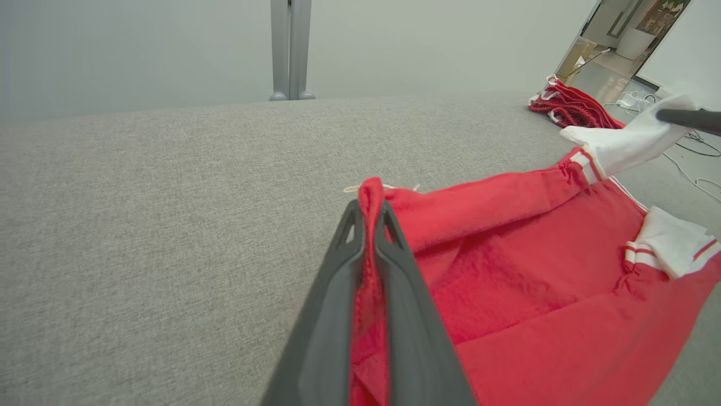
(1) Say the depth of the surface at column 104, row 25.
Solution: About 41.3 centimeters
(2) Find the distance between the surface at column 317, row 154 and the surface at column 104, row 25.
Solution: About 46.3 centimeters
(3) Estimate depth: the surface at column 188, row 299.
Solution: About 14.7 centimeters
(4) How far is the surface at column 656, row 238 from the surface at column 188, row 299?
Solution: About 37.0 centimeters
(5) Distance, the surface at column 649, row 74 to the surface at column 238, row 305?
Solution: About 436.4 centimeters
